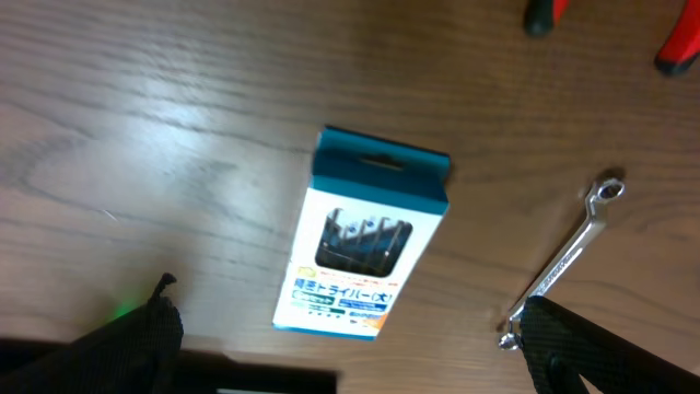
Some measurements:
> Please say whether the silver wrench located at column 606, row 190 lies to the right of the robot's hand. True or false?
True.
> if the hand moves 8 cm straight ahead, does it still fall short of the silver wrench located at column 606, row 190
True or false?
True.
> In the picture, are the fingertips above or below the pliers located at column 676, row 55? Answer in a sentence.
The fingertips appear below the pliers located at column 676, row 55 in the picture.
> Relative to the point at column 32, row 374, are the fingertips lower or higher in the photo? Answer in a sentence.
In the photo, the fingertips appear higher than the point at column 32, row 374.
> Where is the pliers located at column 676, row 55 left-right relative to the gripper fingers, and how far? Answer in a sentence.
The lateral move that lines the hand up with the pliers located at column 676, row 55 is 15.1 cm to the right.
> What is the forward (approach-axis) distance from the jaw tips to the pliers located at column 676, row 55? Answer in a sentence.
Ignoring sideways offset, the pliers located at column 676, row 55 is ahead of the fingertips along the gripper's axis by 10.4 cm.
